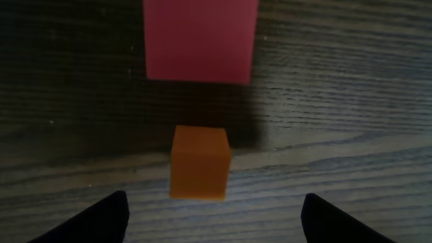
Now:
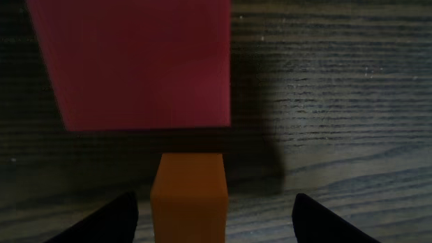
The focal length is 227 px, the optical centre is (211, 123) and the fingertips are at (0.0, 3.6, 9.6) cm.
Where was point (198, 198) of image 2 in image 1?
[208, 155]
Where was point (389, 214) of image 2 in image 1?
[355, 192]
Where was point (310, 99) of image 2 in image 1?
[298, 89]
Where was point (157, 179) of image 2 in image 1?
[174, 141]
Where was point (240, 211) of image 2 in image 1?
[235, 182]
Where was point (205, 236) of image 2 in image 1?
[211, 187]
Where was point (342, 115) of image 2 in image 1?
[322, 105]
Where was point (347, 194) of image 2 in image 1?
[323, 172]
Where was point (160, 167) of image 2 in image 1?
[176, 134]
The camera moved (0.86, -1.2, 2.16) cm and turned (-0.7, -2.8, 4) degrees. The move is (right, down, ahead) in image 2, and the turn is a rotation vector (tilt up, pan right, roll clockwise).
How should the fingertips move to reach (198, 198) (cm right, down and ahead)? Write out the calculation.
Match in image 1: (208, 155)
Lens distortion: small
Without the rotation = (208, 155) rotated by (0.7, 2.8, -4) degrees = (221, 152)
Shift in y = 152 - 198 = -46 px
Pixels from centre = 152 - 123 = 29 px
Depth = (focal length * move down - pixels from centre * move ahead) / shift = (227 * (-1.2) - 29 * 2.16) / (-46) = (-272.4 - 62.64) / (-46) = -335.04 / (-46) = 7.3 cm
Right of the camera = (x - centre x) * depth / focal length = (198 - 211) * 7.3 / 227 = -0.4 cm
Down from the camera = (y - centre y) * depth / focal length = (198 - 123) * 7.3 / 227 = 2.4 cm
Offset = (right, down, depth) - fingertips = (-0.4, 2.4, 7.3) - (0.0, 3.6, 9.6) = (-0.4, -1.2, -2.3) cm
Between the fingers? no
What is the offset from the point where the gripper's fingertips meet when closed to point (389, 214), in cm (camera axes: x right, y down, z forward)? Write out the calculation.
Match in image 1: (355, 192)
Lens distortion: small
Without the rotation = (355, 192) rotated by (0.7, 2.8, -4) degrees = (375, 180)
Shift in y = 180 - 214 = -34 px
Pixels from centre = 180 - 123 = 57 px
Depth = (focal length * move down - pixels from centre * move ahead) / shift = (227 * (-1.2) - 57 * 2.16) / (-34) = (-272.4 - 123.12) / (-34) = -395.52 / (-34) = 11.6 cm
Right of the camera = (x - centre x) * depth / focal length = (389 - 211) * 11.6 / 227 = 9.1 cm
Down from the camera = (y - centre y) * depth / focal length = (214 - 123) * 11.6 / 227 = 4.7 cm
Offset = (right, down, depth) - fingertips = (9.1, 4.7, 11.6) - (0.0, 3.6, 9.6) = (9.1, 1.1, 2.0) cm
Between the fingers? no
